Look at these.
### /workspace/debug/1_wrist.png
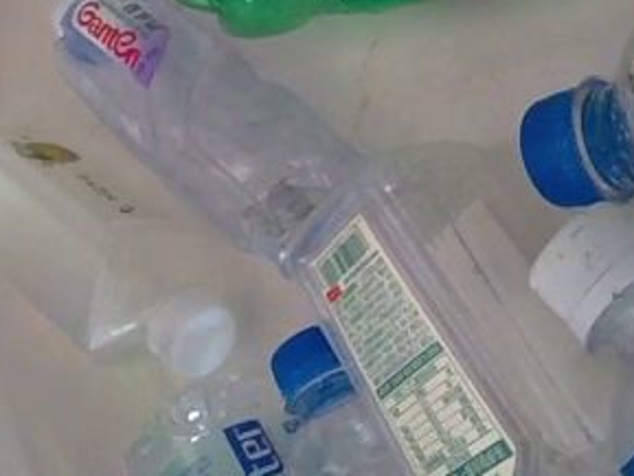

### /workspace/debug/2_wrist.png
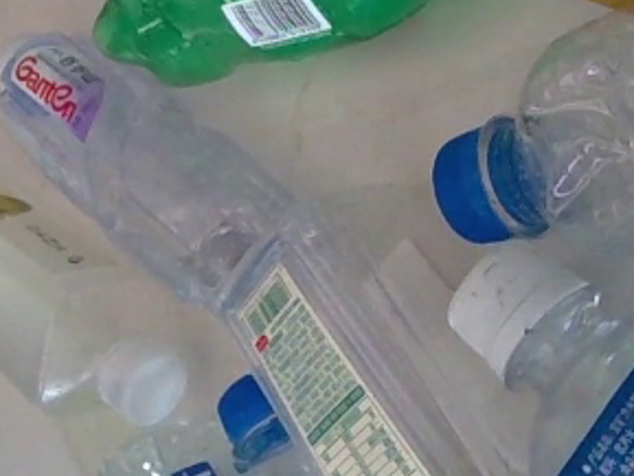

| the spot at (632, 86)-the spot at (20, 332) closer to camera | the spot at (632, 86) |
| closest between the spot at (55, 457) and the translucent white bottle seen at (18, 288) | the translucent white bottle seen at (18, 288) |
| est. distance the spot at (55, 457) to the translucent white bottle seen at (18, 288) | 14 cm |
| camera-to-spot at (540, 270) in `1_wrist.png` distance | 21 cm |
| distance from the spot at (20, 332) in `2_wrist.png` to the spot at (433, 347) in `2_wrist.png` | 19 cm |
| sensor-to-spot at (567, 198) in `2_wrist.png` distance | 19 cm |
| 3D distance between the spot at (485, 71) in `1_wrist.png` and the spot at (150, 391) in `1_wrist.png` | 23 cm |
